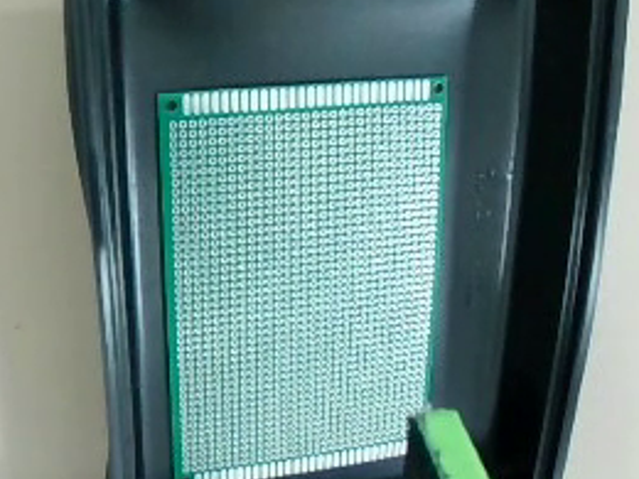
The estimated depth of point 620,259 from the camera is 11.2in.
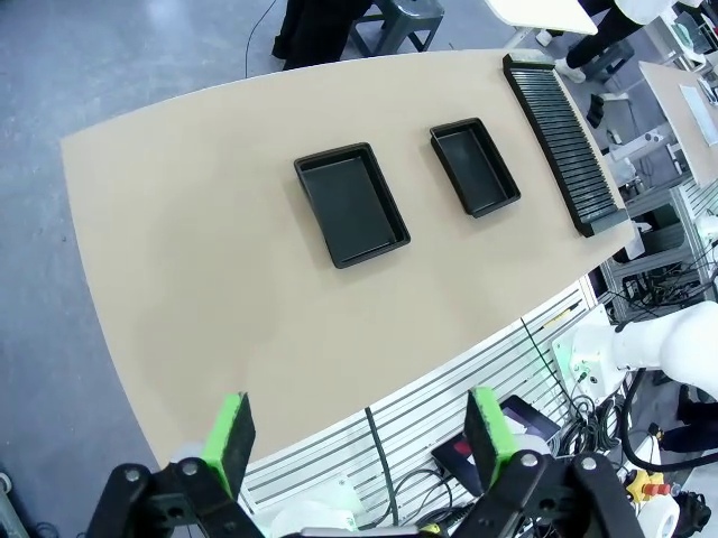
The estimated depth of the table at 203,257 from the camera is 22.5in.
